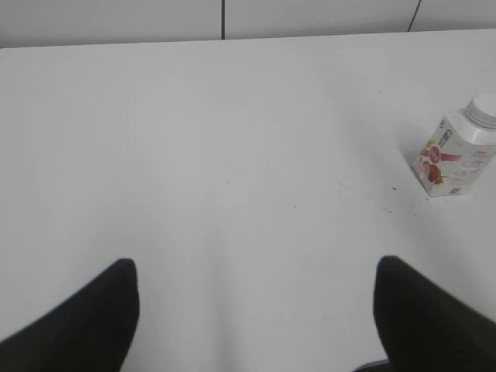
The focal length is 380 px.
The lateral shift required before the jaws line up with the bottle is 8.0 inches to the right.
The lateral shift required before the jaws line up with the cap is 8.4 inches to the right.
The fingertips would come level with the bottle after a forward move of 10.6 inches.
